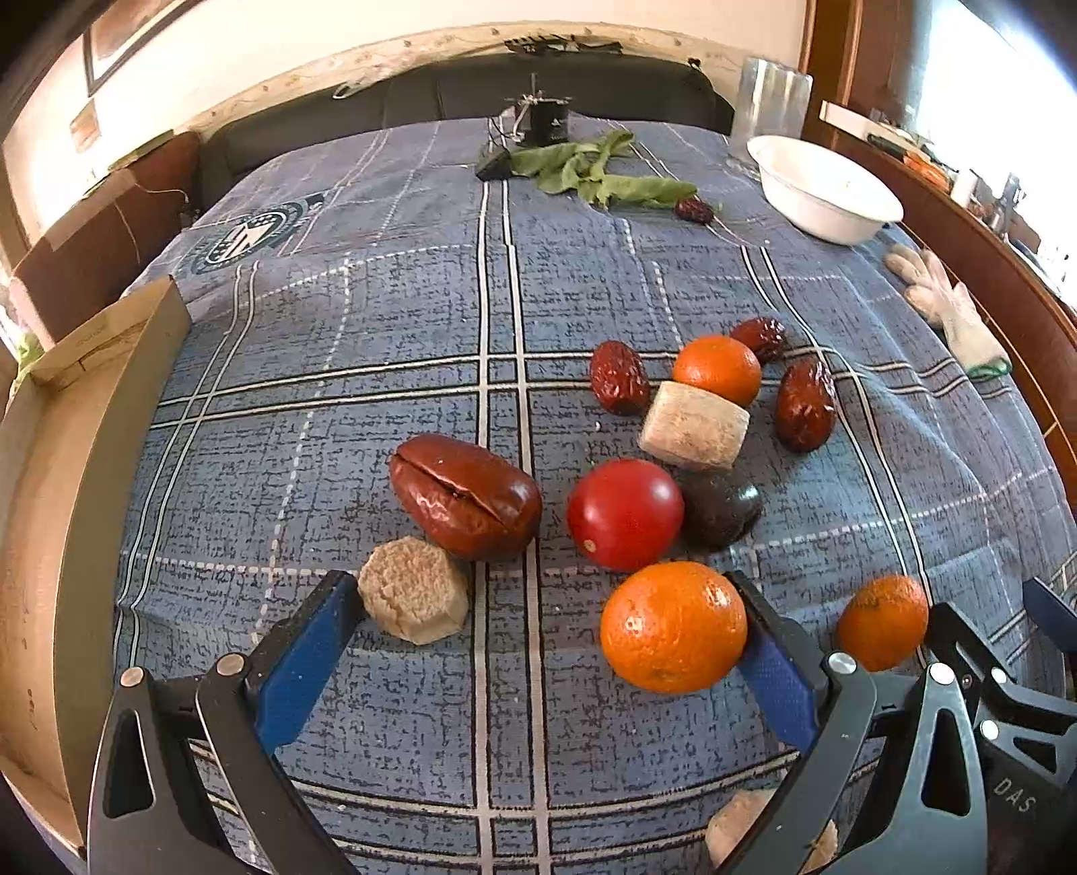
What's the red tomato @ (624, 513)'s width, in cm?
About 3.0 centimeters.

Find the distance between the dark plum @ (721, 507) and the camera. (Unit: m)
Estimated at 0.109 meters.

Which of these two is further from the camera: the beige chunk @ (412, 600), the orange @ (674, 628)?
The beige chunk is farther.

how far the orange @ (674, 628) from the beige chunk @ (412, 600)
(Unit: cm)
6.2 centimeters or so.

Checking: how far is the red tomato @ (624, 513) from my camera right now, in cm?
Maybe 10.0 centimeters.

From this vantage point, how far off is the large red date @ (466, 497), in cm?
I'd say 10.1 centimeters.

